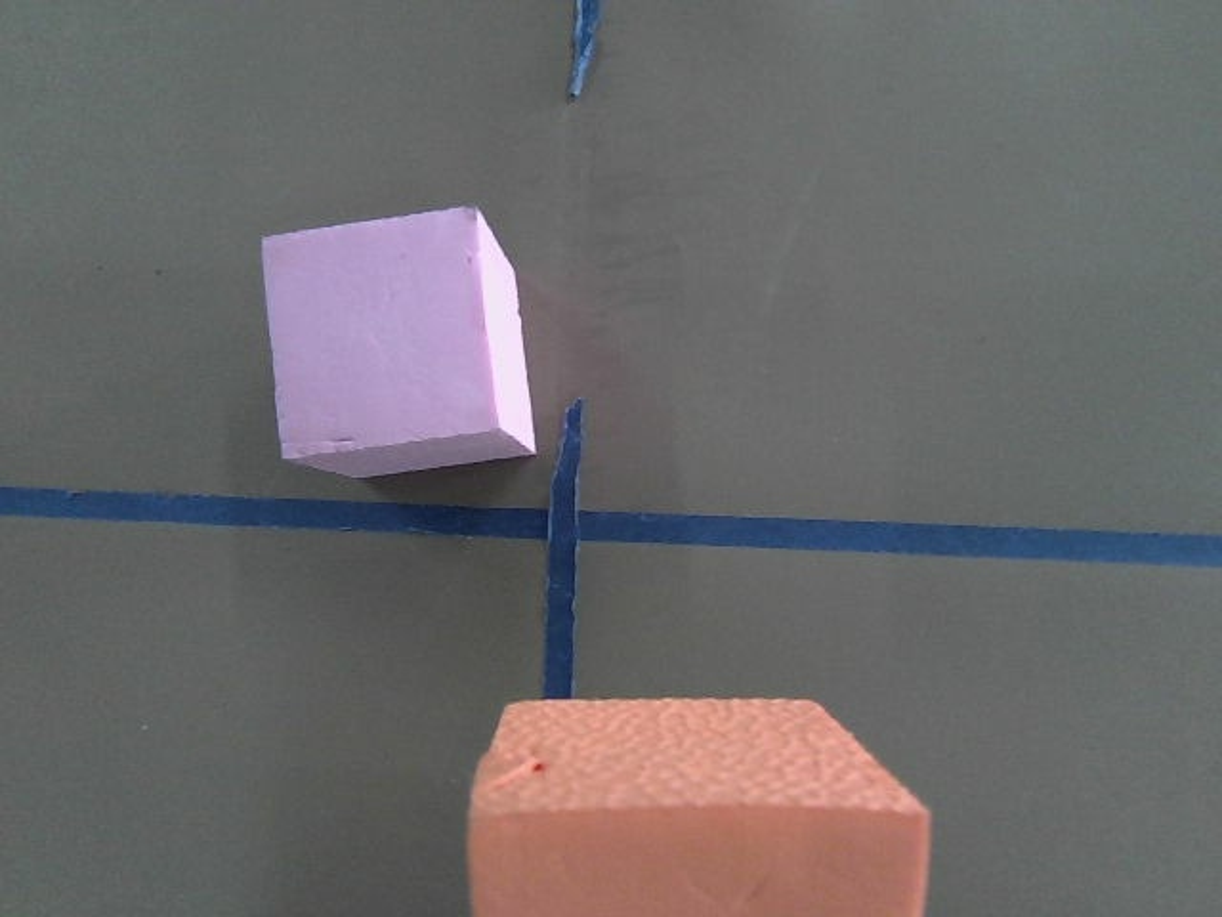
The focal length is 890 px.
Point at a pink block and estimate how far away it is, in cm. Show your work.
Location: (613, 807)
Endpoints: (470, 808), (923, 808)
Apparent size = 923 - 470 = 453 px
Physical size: about 5.8 cm
Depth = focal length * physical size / apparent size = 890 * 5.8 / 453 = 11.4 cm
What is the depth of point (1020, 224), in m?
0.289
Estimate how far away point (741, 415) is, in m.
0.288
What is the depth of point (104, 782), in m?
0.286
